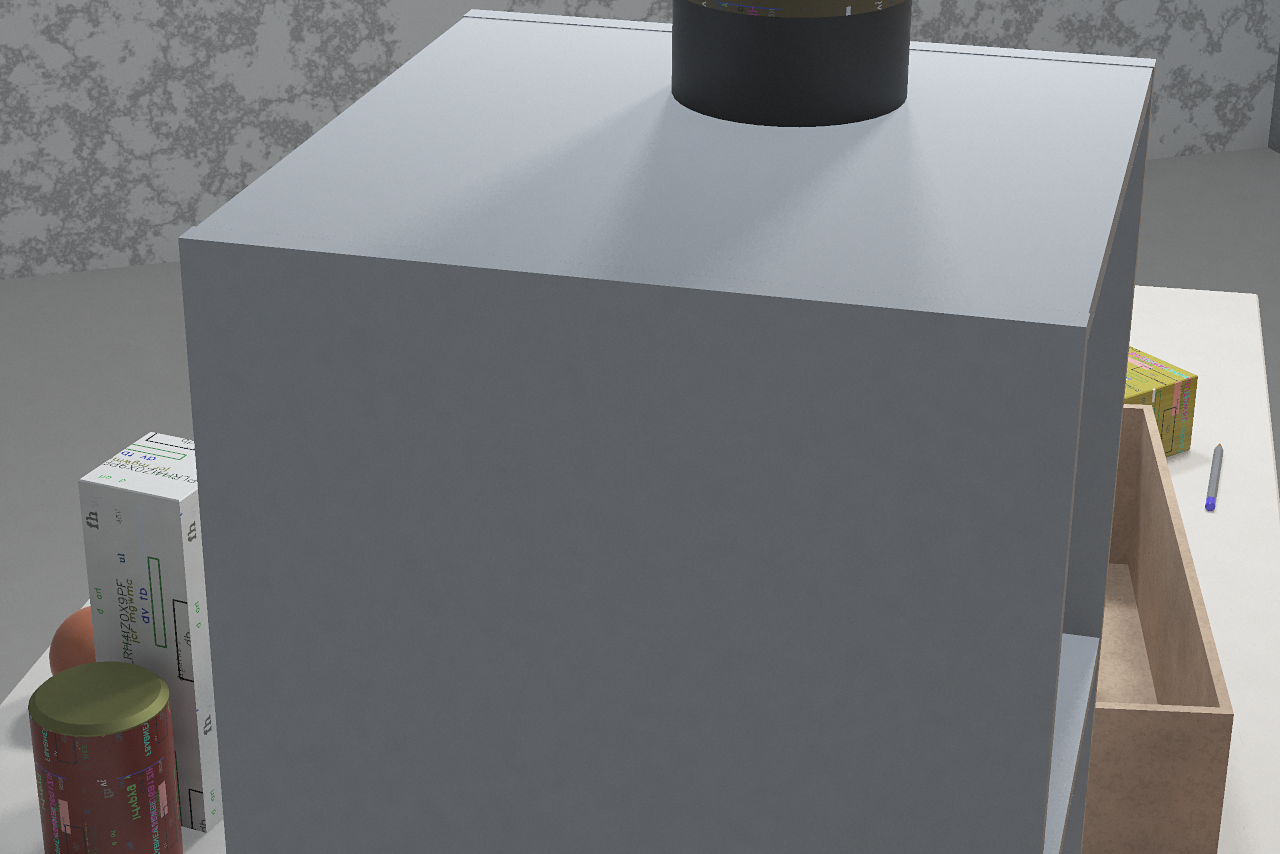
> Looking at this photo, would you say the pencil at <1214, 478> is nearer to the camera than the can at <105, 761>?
No.
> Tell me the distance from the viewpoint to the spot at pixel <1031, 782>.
0.763 m.
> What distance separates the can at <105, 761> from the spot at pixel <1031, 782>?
0.658 m.
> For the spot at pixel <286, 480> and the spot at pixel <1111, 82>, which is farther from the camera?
The spot at pixel <1111, 82>.
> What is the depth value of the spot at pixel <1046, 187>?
0.813 m.
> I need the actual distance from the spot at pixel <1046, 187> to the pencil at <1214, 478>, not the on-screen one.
1.026 m.
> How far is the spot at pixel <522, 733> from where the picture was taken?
0.805 m.
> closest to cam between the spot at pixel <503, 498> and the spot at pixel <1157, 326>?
The spot at pixel <503, 498>.
